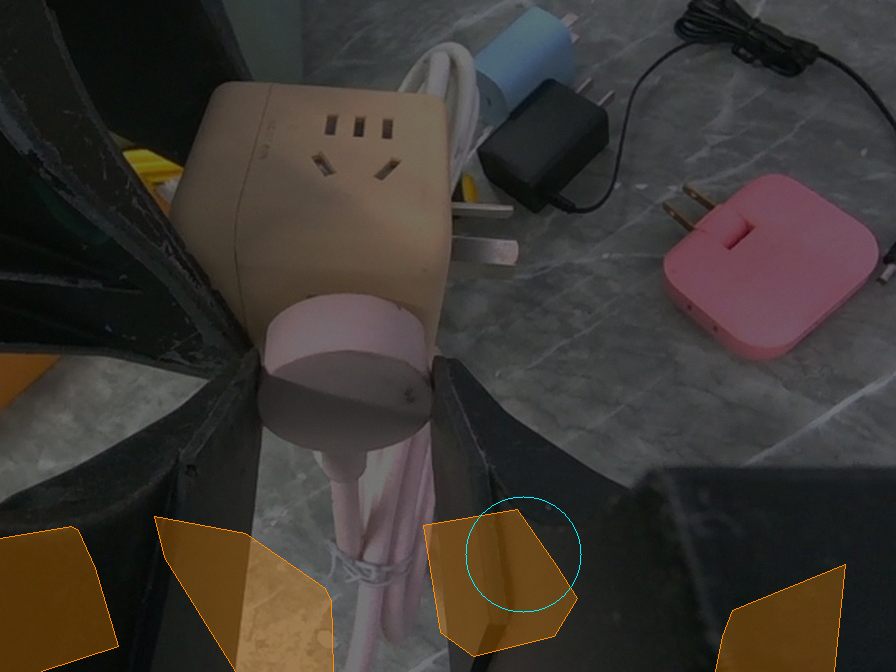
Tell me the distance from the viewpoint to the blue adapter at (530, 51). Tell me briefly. 0.306 m or so.
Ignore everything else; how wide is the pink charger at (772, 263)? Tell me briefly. Around 0.071 m, I'd say.
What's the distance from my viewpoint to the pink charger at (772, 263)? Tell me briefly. Estimated at 0.260 m.
